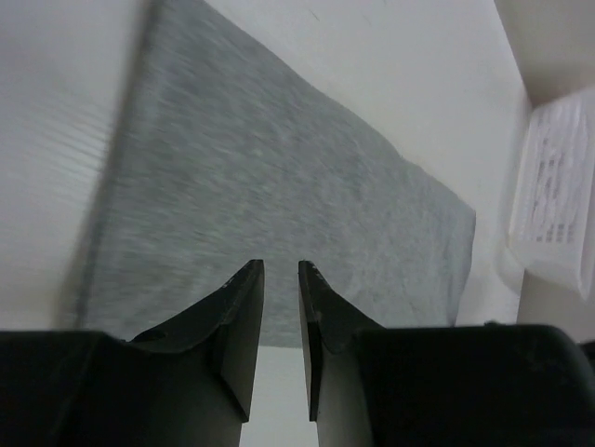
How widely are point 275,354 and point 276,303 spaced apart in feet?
0.120

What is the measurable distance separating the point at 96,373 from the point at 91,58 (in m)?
0.163

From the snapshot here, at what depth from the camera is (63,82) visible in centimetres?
15.0

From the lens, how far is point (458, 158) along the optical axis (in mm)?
446

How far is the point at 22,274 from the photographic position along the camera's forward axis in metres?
0.145

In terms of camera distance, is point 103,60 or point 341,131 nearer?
point 103,60

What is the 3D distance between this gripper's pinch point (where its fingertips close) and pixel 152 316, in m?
0.080

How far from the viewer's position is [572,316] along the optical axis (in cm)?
70.6

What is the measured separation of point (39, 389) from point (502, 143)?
655 mm

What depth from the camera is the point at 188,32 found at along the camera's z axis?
7.35 inches

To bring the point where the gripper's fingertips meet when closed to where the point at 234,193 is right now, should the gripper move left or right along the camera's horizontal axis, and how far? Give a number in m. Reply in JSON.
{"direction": "left", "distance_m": 0.028}

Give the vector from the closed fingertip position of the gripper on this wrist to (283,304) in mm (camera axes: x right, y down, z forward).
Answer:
(0, 35, 99)

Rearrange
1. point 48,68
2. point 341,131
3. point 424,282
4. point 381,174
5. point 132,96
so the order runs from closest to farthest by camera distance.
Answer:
point 48,68
point 132,96
point 341,131
point 381,174
point 424,282

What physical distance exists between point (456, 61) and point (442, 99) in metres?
0.062

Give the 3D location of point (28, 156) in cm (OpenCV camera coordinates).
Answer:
(-10.5, -2.9, 14.3)

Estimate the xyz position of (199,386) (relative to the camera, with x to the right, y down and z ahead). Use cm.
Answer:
(-1.6, 2.8, 6.4)

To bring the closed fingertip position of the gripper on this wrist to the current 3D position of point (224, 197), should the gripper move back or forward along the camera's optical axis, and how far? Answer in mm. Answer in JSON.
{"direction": "forward", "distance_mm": 60}

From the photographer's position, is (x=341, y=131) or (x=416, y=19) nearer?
(x=341, y=131)

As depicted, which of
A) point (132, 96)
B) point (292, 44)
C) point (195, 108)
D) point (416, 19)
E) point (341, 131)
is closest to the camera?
point (132, 96)

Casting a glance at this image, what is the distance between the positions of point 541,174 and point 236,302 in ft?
2.254

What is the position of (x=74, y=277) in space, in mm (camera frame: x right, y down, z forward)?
(-95, 22, 158)

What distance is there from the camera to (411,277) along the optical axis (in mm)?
379

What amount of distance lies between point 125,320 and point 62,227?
0.053 m

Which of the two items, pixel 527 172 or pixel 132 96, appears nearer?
pixel 132 96

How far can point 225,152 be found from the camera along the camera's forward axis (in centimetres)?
20.8

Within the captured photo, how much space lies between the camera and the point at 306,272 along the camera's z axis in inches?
4.93

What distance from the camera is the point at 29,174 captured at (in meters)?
0.144
